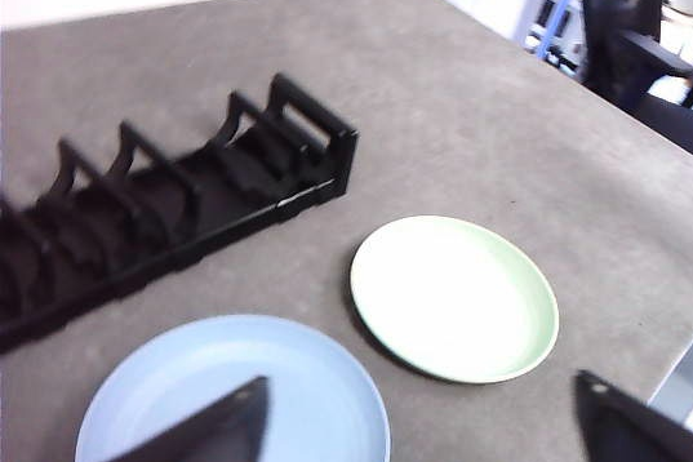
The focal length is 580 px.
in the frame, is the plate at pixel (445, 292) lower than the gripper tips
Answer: No.
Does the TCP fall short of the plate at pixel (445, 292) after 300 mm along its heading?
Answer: yes
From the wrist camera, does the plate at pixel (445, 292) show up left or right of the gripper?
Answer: Easy: right.
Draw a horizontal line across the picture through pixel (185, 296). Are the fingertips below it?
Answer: Yes.
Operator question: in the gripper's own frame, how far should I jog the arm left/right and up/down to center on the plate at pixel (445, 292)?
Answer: You'd move 23 mm to the right and 144 mm down.
